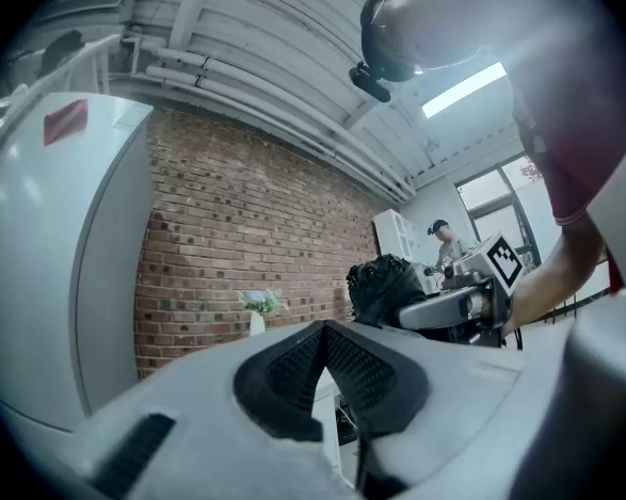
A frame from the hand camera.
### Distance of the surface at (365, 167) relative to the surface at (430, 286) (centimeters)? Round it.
194 cm

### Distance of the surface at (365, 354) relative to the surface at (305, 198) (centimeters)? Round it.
143 cm

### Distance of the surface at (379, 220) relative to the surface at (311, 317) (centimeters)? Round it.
144 cm

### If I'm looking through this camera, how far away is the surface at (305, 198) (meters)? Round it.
1.40 m

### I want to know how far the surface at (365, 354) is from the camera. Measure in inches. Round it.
3 in

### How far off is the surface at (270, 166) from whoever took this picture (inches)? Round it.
49 in

